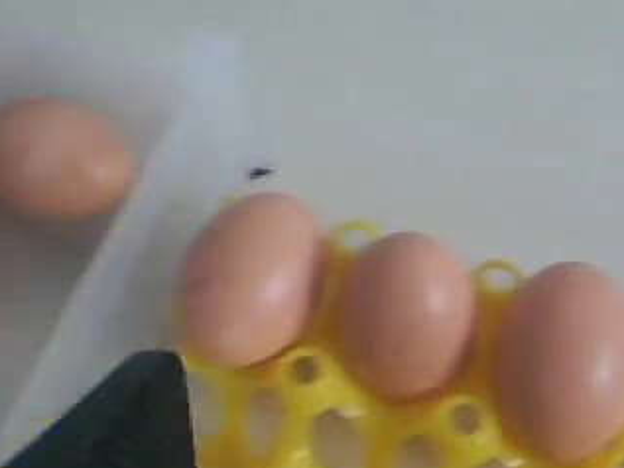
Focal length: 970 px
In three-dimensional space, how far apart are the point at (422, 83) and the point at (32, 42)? 163 mm
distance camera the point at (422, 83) 392 mm
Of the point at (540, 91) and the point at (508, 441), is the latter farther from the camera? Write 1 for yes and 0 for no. 0
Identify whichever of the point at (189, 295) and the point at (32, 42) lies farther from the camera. the point at (32, 42)
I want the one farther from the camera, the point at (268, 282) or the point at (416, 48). the point at (416, 48)
